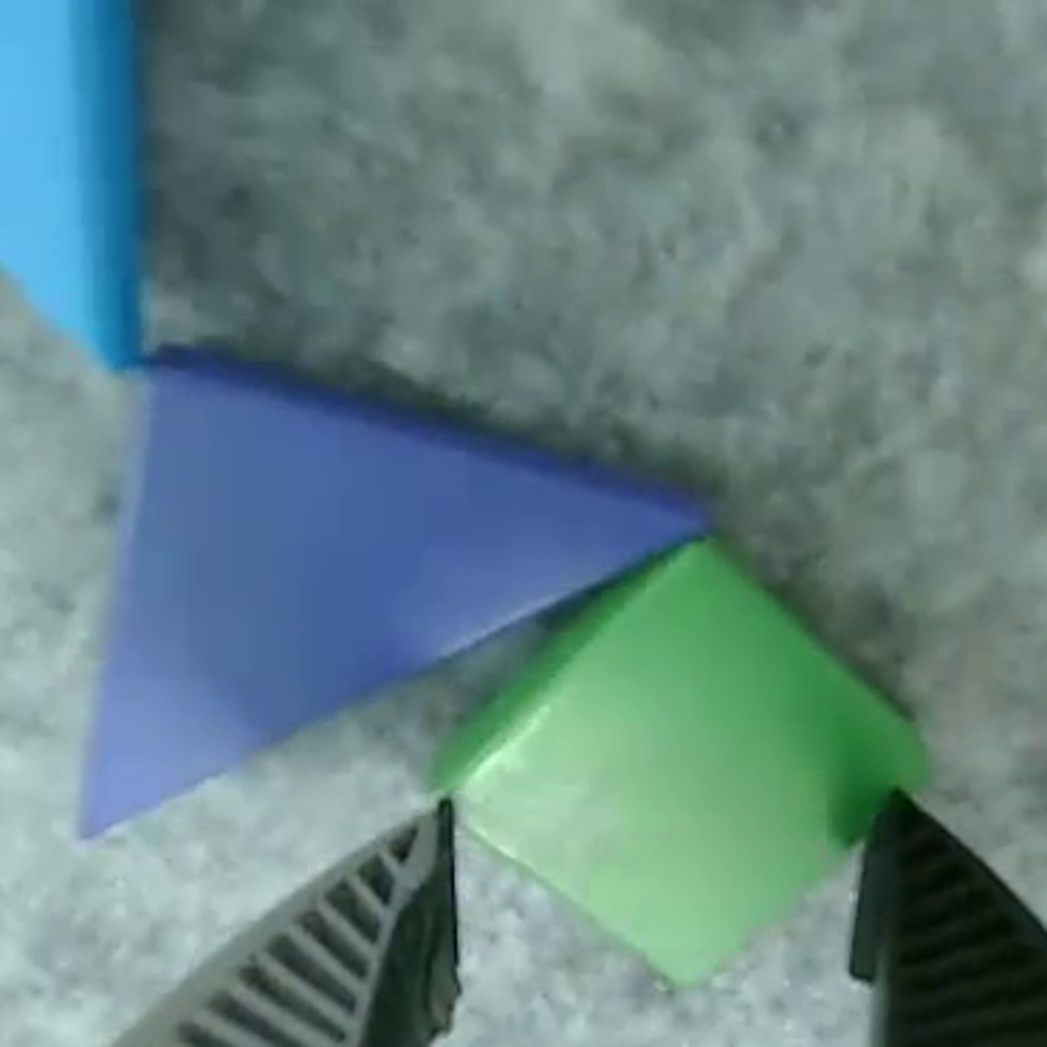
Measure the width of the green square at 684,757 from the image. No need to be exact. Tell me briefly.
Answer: Around 0.03 m across.
